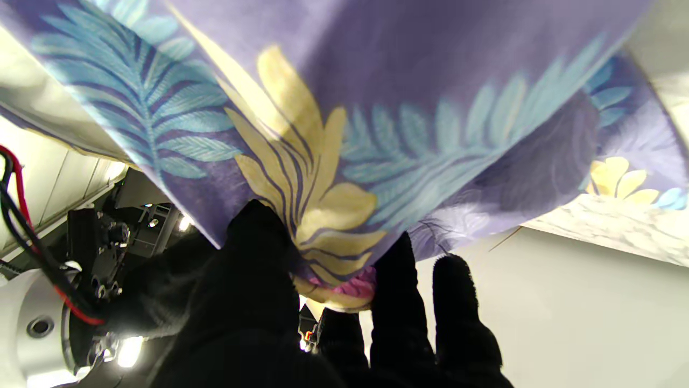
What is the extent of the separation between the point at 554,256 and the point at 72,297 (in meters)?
0.597

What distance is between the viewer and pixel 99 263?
206 millimetres

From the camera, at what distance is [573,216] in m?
0.327

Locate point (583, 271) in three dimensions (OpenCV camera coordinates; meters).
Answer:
(0.366, 0.098, 0.435)

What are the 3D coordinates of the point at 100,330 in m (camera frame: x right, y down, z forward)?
(-0.158, 0.083, 0.194)

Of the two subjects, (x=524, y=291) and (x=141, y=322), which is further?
(x=524, y=291)

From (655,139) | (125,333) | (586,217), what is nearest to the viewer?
(655,139)

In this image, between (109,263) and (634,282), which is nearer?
(109,263)

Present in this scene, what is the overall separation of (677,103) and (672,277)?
38.7 cm

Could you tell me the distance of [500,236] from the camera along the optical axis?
0.571m

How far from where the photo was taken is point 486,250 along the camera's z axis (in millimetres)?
582

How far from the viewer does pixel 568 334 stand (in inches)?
16.15

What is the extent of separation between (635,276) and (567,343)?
4.91 inches

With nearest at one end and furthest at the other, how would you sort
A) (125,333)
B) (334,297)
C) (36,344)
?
(334,297), (36,344), (125,333)

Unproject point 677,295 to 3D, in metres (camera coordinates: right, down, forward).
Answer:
(0.409, 0.107, 0.344)

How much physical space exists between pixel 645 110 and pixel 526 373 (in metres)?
0.438

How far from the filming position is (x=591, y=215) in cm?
29.7

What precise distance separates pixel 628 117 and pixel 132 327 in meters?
0.308

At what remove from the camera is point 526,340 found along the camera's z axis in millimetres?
446

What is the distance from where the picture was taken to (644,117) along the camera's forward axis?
0.420ft

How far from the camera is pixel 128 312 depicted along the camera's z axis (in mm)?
197

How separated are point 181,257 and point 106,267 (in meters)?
0.070
